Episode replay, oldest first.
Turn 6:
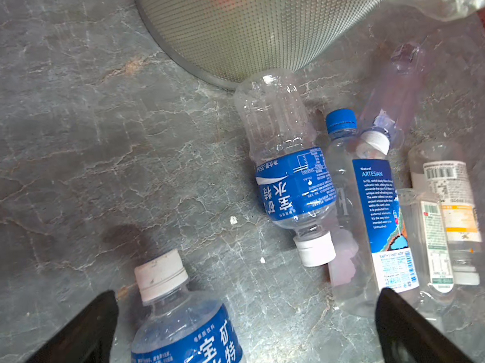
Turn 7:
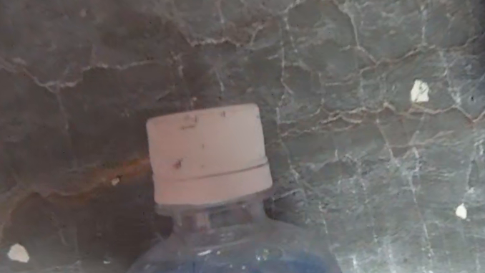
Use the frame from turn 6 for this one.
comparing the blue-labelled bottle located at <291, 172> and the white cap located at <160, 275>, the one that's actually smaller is the white cap.
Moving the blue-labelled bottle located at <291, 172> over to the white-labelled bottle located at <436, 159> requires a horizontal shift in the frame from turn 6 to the right.
